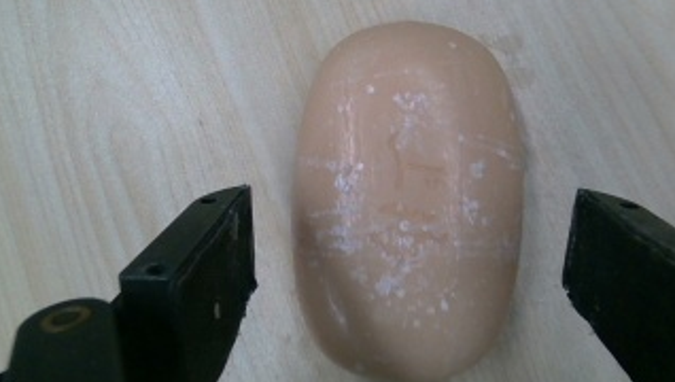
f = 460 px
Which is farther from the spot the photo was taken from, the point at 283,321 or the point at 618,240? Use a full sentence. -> Of the point at 283,321 and the point at 618,240, the one sitting further away is the point at 283,321.
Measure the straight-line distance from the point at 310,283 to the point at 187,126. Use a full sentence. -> The real-world distance between the point at 310,283 and the point at 187,126 is approximately 6.3 centimeters.
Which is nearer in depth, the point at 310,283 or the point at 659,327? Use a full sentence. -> Between the point at 310,283 and the point at 659,327, the one closer to the camera is the point at 659,327.
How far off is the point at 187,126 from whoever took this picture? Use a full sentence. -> The camera is separated from the point at 187,126 by 14.0 centimeters.
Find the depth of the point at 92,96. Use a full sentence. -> In camera coordinates, the point at 92,96 has a depth of 14.3 centimeters.
